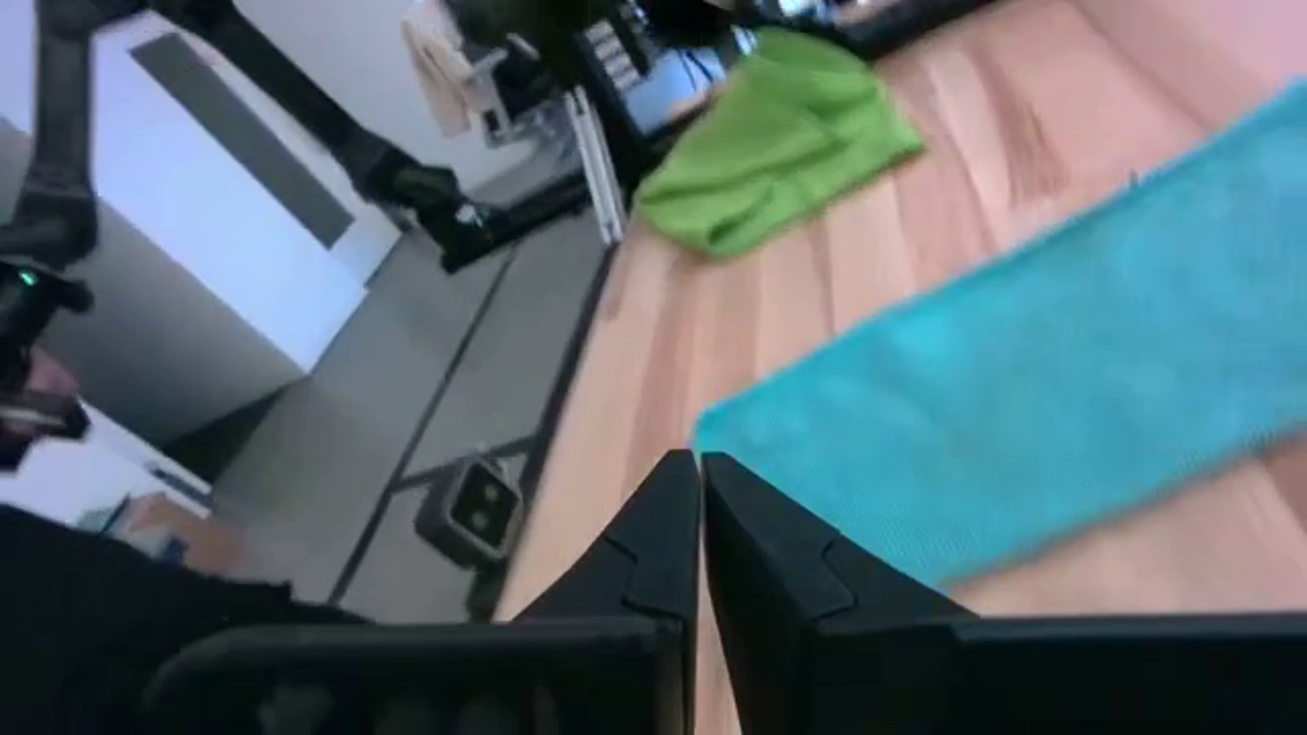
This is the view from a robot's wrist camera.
Input: The lime green towel located at (801, 133) — depth (centimeters)? No need to be exact.
Output: ~50 cm.
Input: Sanity check: how long is the lime green towel located at (801, 133) really (centimeters)? No need to be exact.
Output: ~21 cm.
Input: How far back from the lens is the small teal-blue microfiber towel located at (1018, 405) (centimeters)? No need to be exact.
Output: ~26 cm.
